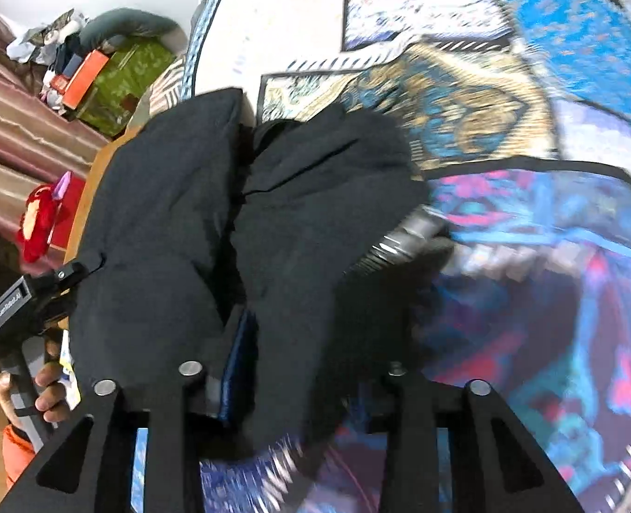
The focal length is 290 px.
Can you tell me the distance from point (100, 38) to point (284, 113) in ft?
4.319

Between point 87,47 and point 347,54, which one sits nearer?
point 347,54

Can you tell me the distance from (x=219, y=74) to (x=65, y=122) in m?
1.526

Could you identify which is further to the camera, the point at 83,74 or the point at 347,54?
the point at 83,74

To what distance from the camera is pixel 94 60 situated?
2.379 ft

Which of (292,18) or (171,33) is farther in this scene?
(171,33)

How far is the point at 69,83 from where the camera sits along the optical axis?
28.14 inches

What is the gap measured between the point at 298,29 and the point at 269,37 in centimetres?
3.0

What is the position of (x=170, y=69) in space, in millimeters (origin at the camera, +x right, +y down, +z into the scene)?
(-403, -537, 613)

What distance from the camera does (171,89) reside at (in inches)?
24.35

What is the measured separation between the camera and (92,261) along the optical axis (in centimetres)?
21.5

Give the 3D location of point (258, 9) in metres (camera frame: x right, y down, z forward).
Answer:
(-0.056, -0.271, 0.224)

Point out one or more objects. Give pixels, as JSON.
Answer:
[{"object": "blue patterned patchwork bedspread", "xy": [554, 76]}]

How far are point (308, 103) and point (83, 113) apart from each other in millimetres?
1500

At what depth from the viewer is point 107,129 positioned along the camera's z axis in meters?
1.122

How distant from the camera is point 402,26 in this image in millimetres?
157

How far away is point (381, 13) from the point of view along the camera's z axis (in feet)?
0.586

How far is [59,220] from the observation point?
697 millimetres
